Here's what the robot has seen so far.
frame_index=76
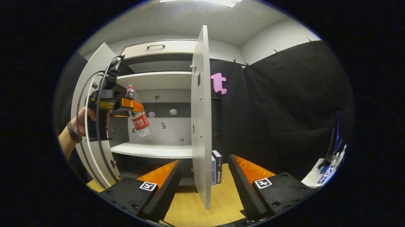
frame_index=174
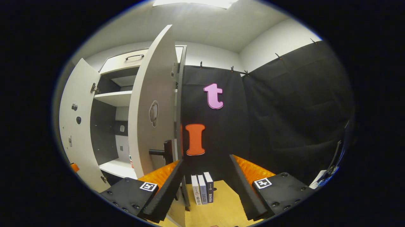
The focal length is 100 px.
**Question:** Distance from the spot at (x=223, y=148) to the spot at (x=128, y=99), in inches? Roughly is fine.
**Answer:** 33 in.

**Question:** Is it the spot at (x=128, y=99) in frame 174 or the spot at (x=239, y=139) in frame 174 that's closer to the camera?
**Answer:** The spot at (x=128, y=99) in frame 174.

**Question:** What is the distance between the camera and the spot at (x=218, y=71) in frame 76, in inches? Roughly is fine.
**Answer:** 40 in.

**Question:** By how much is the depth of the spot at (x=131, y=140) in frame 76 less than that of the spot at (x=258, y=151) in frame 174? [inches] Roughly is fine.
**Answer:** 7 in.

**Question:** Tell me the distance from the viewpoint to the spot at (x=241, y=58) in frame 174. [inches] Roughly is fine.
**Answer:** 72 in.

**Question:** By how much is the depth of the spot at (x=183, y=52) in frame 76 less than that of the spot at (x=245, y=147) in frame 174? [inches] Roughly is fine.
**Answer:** 17 in.

